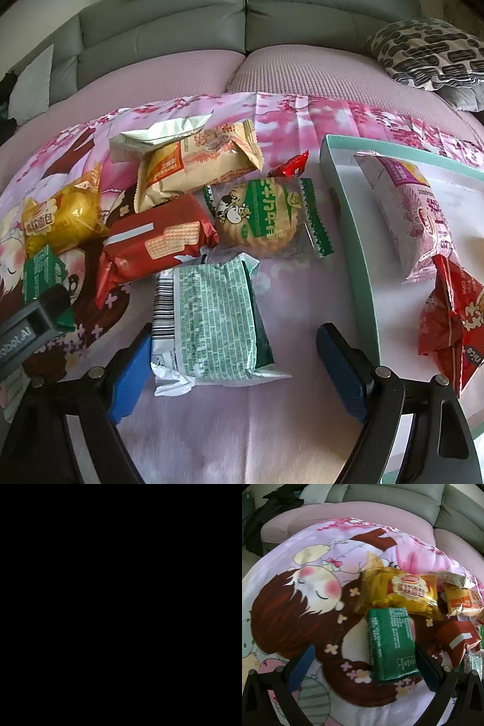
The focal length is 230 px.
the red biscuit pack near (x=156, y=238) depth (cm) ... 11.3
the spot at (x=66, y=258) camera depth (cm) ... 15.2
viewer distance to the pink pack near (x=409, y=208) (cm) ... 10.9
the beige pack near (x=197, y=164)-the pale green pack near (x=216, y=320) closer to camera ... pale green pack
estimated depth of the spot at (x=145, y=246) (cm) ... 11.2
the spot at (x=188, y=349) to the spot at (x=305, y=110) straight line (cm) ... 27.3
depth at the spot at (x=243, y=397) (cm) ... 9.7
the round cookie near (x=264, y=220) camera range (cm) ... 13.0
